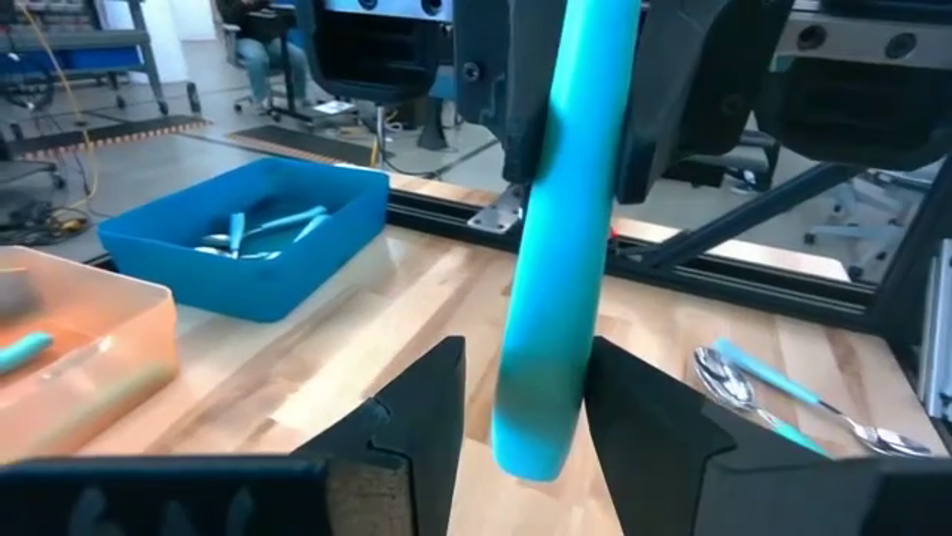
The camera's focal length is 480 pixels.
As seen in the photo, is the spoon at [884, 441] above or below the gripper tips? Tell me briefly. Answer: The spoon at [884, 441] appears below the gripper tips in the photo.
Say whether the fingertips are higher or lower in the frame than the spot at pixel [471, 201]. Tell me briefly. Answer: In the frame, the fingertips appear lower than the spot at pixel [471, 201].
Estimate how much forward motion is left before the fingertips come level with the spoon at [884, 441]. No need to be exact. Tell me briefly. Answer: Looks like 183 millimeters.
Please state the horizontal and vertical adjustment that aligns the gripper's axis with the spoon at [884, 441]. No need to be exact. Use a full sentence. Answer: The offset is 278 millimeters to the right and 174 millimeters down.
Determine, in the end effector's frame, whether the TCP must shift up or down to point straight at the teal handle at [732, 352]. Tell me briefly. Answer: It's down in the gripper's frame.
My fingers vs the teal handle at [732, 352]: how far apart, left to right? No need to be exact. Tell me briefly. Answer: It's 210 millimeters to the right.
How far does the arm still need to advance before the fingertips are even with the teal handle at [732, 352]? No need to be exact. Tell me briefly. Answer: 275 millimeters from the fingertips.
